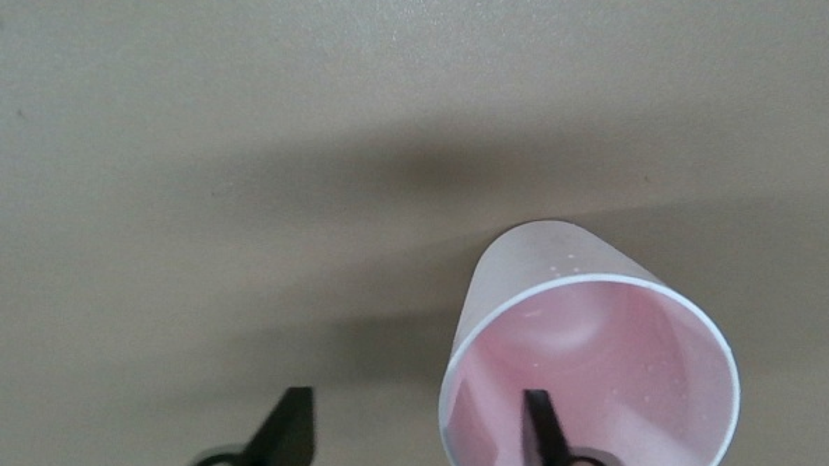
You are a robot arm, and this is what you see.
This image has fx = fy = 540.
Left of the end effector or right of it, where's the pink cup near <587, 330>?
Right.
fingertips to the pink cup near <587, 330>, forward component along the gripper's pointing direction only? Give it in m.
0.046 metres.
